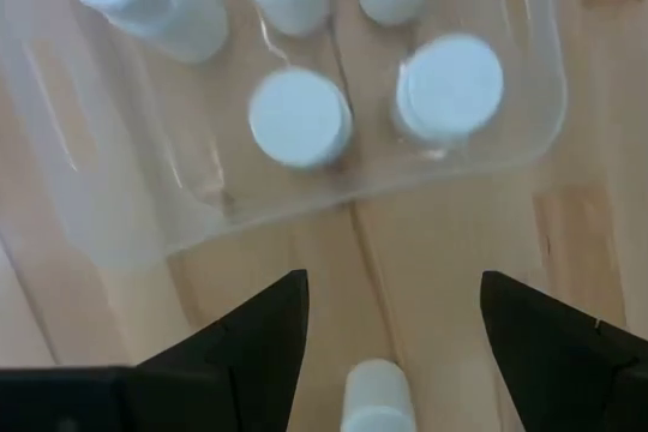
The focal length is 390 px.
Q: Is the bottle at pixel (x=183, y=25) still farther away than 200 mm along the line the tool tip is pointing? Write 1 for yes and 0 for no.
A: 0
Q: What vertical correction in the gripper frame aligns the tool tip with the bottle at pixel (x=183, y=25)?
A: up 78 mm
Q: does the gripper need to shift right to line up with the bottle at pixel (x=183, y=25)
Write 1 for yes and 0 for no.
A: 0
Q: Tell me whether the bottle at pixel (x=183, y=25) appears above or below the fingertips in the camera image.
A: above
